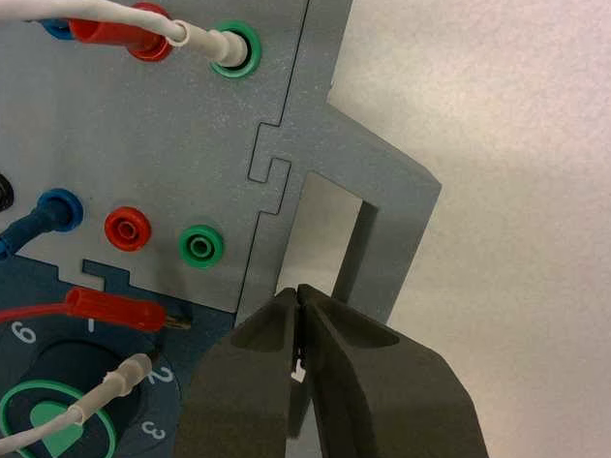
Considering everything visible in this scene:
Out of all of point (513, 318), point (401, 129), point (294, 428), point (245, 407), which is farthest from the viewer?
point (513, 318)

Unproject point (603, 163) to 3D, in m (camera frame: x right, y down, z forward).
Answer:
(0.123, -0.027, 0.181)

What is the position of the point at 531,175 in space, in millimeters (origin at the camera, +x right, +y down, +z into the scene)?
(96, -23, 185)

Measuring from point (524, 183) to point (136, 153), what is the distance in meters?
0.160

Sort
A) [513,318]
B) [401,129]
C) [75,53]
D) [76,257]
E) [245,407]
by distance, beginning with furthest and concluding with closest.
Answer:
[513,318] > [401,129] > [76,257] > [75,53] > [245,407]

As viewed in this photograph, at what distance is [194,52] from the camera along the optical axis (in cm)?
10.6

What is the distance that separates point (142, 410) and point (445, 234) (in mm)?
150

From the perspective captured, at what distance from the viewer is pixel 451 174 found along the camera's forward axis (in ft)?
0.615

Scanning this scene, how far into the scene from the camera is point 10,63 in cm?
10.8

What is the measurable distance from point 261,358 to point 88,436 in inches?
3.64

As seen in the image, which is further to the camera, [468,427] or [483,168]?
[483,168]

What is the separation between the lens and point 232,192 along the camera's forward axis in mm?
119

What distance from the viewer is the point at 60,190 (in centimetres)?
12.0

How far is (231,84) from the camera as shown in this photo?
0.356 feet

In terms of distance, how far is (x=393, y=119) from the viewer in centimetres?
18.1

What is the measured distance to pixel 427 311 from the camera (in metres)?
0.207

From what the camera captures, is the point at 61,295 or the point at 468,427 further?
the point at 61,295

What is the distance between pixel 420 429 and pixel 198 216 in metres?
0.082

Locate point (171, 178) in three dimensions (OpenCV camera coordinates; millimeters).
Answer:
(-39, -15, 118)

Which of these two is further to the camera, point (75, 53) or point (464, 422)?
point (75, 53)

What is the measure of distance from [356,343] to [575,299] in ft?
0.523

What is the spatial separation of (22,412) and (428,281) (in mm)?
174

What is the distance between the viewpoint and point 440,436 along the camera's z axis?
7.2 centimetres
